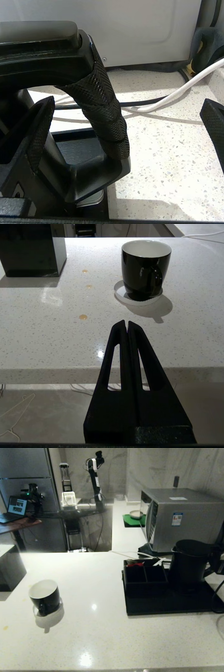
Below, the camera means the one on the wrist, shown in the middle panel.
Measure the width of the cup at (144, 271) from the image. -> To grasp the cup at (144, 271), the gripper must open about 8.3 cm.
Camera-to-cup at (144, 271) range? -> From the lens, the cup at (144, 271) is about 35.1 cm away.
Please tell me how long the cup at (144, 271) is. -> The length of the cup at (144, 271) is about 12.1 cm.
